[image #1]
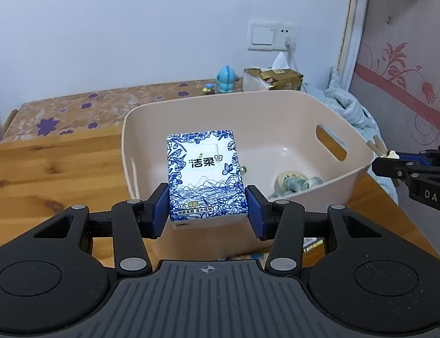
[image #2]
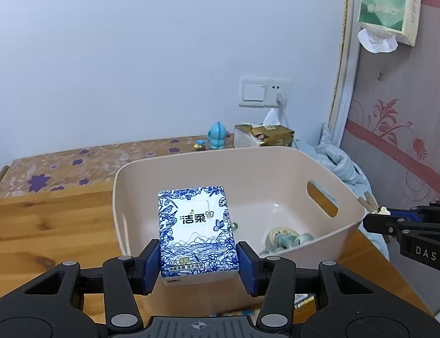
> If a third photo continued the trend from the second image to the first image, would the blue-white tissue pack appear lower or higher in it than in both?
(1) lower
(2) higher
(2) higher
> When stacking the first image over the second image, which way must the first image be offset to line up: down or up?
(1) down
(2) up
(1) down
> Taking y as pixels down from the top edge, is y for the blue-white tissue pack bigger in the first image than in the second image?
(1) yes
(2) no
(2) no
